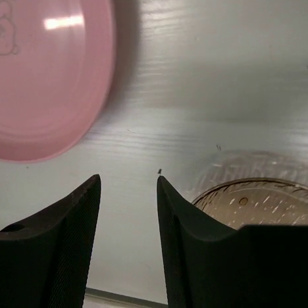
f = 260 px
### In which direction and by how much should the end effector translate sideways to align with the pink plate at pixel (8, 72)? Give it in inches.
left by 4 inches

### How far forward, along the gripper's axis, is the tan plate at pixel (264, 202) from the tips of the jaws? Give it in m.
about 0.01 meters

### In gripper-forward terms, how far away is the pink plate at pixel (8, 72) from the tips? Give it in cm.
about 9 centimeters

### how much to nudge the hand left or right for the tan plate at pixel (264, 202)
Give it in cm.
right by 10 centimeters

